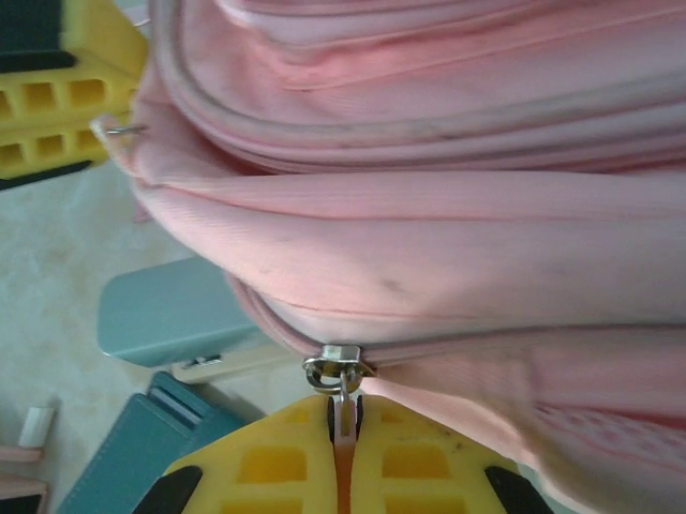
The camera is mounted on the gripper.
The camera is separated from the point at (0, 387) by 24.7cm.
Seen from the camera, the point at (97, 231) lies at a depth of 26.9cm.
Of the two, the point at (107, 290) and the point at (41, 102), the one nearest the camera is the point at (41, 102).
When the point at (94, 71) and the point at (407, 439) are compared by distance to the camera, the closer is the point at (407, 439).
